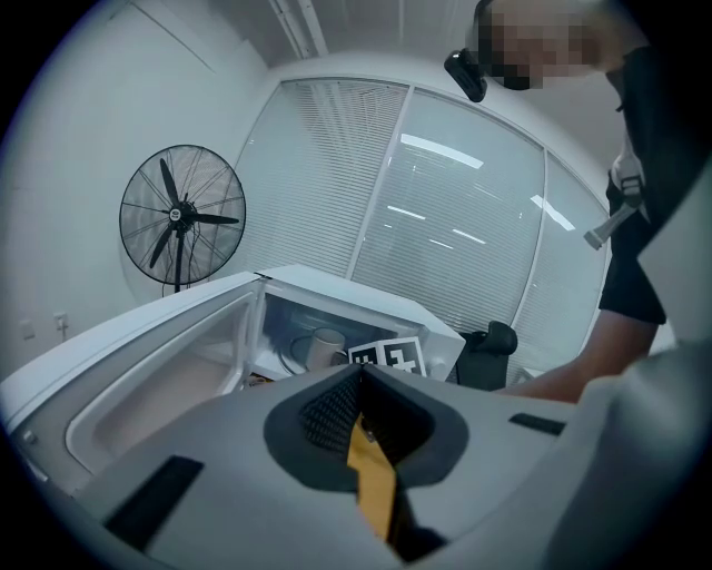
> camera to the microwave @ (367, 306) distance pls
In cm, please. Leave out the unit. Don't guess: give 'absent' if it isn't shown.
32.3
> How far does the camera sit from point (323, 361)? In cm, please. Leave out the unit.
37.5
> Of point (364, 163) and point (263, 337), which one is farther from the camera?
point (364, 163)
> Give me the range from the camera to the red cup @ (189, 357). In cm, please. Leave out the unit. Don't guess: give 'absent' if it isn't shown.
absent
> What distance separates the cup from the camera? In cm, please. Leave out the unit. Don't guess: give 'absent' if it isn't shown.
36.8
